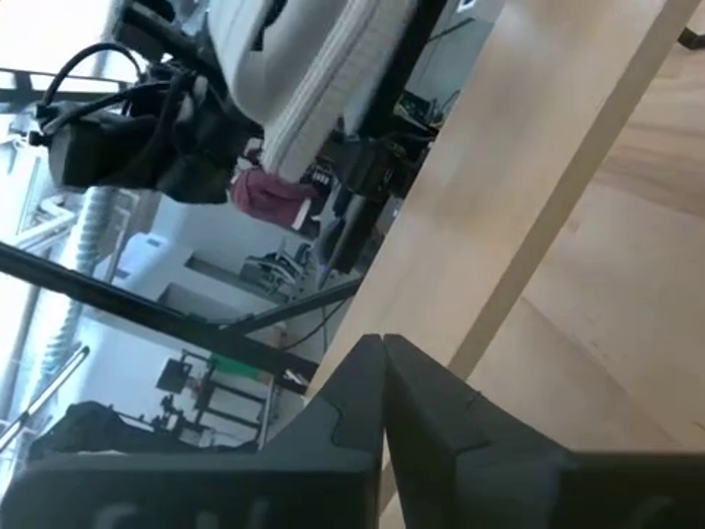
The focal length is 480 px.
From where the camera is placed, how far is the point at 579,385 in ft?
1.072

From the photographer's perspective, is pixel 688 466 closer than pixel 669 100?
Yes

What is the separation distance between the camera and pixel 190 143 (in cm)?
36.5

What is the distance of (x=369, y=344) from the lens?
9.9 cm

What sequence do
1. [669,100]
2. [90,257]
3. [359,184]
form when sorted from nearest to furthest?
[669,100] → [359,184] → [90,257]

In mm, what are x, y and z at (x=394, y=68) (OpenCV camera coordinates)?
(87, -409, 1000)

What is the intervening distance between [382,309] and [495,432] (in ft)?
0.810

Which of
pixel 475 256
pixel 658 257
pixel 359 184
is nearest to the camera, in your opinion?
pixel 475 256

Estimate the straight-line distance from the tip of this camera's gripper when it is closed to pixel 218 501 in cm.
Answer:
7.6

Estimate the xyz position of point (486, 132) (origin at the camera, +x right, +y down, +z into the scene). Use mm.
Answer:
(74, -73, 266)

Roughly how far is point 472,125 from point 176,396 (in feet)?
16.996

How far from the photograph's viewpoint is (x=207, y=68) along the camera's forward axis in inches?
12.92

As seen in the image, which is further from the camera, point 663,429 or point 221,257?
point 221,257

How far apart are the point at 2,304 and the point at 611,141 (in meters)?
4.702

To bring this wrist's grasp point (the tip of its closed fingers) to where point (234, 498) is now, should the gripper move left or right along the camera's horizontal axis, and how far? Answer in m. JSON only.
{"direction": "left", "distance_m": 0.018}

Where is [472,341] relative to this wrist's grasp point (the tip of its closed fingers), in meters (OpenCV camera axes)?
(0.039, 0.011, 0.084)

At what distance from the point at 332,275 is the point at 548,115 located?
952 millimetres

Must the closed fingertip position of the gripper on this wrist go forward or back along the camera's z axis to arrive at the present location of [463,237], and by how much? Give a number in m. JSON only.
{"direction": "forward", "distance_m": 0.128}

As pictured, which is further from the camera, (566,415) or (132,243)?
(132,243)

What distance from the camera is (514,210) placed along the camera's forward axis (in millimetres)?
198

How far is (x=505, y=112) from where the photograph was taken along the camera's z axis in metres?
0.252

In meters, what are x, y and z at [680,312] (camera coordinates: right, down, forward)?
(0.191, 0.028, 0.278)

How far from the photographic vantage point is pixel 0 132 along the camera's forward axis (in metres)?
3.323

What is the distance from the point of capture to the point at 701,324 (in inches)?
10.37

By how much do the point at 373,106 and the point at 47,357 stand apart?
14.322 feet

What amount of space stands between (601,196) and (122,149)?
1.237 ft

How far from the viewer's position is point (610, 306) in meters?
0.330
